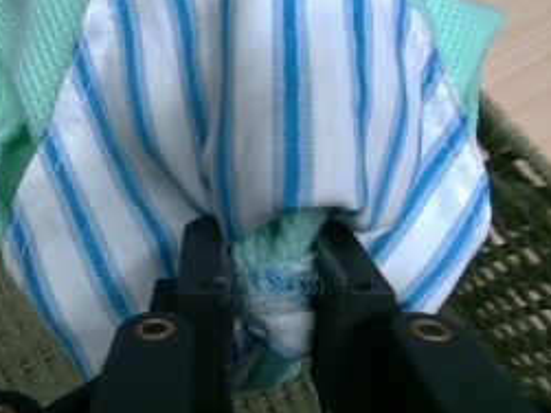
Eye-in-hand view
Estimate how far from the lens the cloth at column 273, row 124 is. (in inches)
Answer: 3.2 inches.
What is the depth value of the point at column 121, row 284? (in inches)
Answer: 3.8 inches.
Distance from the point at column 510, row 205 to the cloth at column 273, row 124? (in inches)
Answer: 6.0 inches.
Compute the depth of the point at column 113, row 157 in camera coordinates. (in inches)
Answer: 3.7 inches.
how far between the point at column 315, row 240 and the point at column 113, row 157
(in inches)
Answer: 1.7 inches.
